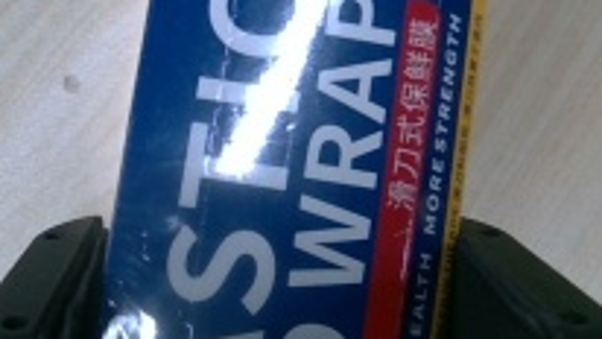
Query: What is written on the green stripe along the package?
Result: The stripe is red rather than green, and it has Chinese characters printed on it in a light color.
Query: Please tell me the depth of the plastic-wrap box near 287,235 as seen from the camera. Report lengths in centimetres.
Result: 7.8 centimeters
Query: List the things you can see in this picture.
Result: A plastic wrap box, two black gripper fingers and a light wood-like surface are in view.
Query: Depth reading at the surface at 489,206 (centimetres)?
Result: 15.5 centimeters
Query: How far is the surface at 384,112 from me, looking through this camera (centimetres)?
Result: 8.2 centimeters
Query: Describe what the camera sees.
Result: A glossy package with bold pale lettering fills the middle of the view, turned so its text runs sideways. Dark gripper fingers show at the lower left and right, on either side of it. Behind it is a pale surface with a faint wood-like grain, and a bright glare streaks across the package.
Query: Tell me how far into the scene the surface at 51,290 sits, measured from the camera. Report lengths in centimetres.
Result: 7.1 centimeters
